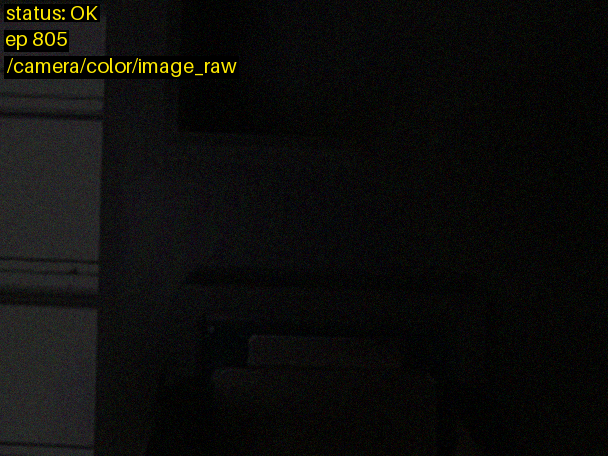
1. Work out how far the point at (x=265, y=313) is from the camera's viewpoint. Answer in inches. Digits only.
6.3
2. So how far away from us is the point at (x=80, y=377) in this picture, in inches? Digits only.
6.9
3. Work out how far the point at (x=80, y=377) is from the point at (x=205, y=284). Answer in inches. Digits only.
1.5
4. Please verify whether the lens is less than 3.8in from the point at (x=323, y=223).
nope
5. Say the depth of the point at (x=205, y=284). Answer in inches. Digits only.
6.4
